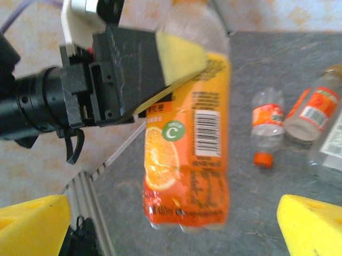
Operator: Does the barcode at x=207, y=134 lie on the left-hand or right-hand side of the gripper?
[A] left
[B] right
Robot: B
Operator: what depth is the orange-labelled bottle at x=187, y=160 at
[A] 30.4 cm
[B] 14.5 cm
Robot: B
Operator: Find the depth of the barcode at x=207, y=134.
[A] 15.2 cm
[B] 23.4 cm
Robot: A
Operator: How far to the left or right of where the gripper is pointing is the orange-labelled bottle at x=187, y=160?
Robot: right: 0.9 cm
